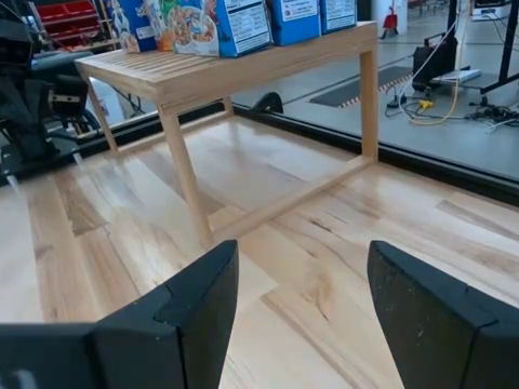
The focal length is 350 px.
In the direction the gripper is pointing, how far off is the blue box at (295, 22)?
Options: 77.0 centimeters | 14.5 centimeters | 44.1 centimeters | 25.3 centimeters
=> 25.3 centimeters
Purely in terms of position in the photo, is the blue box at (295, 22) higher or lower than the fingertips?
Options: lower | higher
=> higher
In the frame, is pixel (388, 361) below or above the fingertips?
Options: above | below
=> below
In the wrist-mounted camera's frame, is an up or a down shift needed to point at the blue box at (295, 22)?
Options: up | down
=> up
